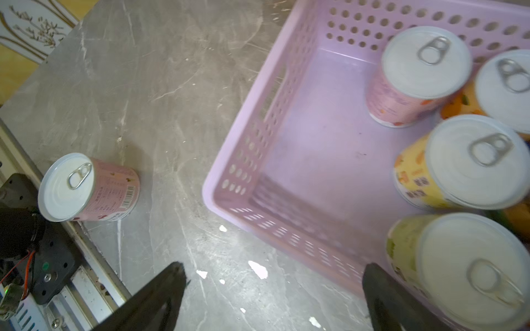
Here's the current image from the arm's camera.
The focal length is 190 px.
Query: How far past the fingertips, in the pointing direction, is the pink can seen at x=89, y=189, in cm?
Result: 11.4
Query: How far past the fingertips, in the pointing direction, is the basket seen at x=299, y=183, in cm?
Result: 13.9
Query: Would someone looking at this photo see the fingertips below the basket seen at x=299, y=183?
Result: yes
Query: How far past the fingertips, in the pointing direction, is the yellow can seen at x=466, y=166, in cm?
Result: 7.8
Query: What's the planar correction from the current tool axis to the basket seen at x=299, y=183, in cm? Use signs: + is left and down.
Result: (-3.5, 3.5)
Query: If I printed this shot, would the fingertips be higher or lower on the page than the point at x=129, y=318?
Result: higher
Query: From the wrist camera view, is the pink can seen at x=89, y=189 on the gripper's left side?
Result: yes
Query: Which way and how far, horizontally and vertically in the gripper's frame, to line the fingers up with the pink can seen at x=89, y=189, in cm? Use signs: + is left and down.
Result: (20.7, 2.8)
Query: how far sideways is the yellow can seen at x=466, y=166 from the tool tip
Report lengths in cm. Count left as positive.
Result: -16.3
